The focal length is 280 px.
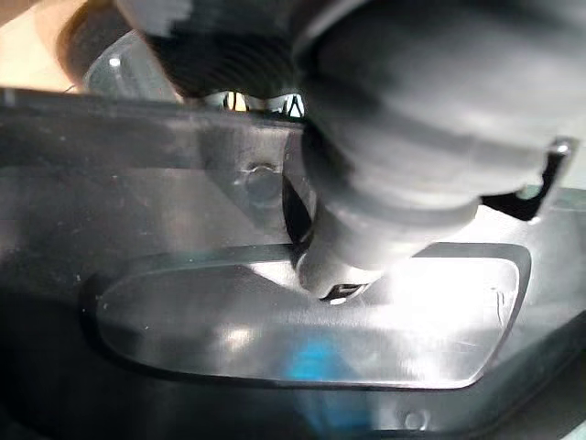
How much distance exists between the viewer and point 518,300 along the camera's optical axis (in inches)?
6.17

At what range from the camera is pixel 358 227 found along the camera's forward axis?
6.8 cm

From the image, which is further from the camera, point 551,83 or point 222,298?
point 222,298

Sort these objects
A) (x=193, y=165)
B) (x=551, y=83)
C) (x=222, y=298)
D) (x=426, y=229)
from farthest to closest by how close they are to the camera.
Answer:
1. (x=222, y=298)
2. (x=193, y=165)
3. (x=426, y=229)
4. (x=551, y=83)

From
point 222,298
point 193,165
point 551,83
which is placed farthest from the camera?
point 222,298

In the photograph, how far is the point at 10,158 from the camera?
0.283 ft

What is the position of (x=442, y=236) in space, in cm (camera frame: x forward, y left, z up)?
(6.8, -3.5, -0.2)

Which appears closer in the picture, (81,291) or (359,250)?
(359,250)

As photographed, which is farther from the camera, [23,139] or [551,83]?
[23,139]

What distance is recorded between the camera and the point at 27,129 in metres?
0.078

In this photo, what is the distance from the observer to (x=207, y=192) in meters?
0.101

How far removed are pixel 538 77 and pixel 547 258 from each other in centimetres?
15.1

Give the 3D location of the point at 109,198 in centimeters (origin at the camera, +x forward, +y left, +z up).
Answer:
(10.5, 7.3, 1.2)

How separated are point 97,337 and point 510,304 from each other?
22.4 centimetres

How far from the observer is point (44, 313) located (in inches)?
4.94

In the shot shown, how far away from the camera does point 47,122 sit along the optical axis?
0.077 metres

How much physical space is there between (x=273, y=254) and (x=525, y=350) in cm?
18.6

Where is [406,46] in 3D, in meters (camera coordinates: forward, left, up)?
(0.040, -0.016, 0.027)

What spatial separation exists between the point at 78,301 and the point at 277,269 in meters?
0.093

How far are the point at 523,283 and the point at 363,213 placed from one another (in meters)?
0.144

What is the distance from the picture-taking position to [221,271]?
124 mm

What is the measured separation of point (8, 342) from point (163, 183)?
11.2cm

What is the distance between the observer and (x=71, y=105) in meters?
0.073
